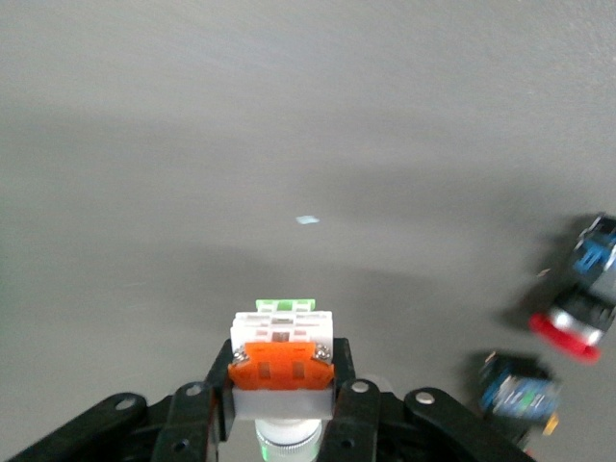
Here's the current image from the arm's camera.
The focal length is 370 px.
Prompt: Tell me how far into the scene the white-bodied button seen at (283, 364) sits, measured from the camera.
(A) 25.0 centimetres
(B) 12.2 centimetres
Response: B

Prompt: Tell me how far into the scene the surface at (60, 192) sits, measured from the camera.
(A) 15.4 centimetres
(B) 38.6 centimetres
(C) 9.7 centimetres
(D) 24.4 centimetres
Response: D

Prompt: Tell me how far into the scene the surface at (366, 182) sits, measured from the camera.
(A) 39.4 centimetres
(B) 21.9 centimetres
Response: B

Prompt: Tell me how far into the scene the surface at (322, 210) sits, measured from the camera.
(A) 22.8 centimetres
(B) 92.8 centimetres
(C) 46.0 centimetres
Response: A

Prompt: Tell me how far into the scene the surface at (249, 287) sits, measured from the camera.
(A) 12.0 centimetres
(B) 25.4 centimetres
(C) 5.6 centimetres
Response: B

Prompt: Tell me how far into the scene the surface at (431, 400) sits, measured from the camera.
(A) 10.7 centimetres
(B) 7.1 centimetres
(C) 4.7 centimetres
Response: A

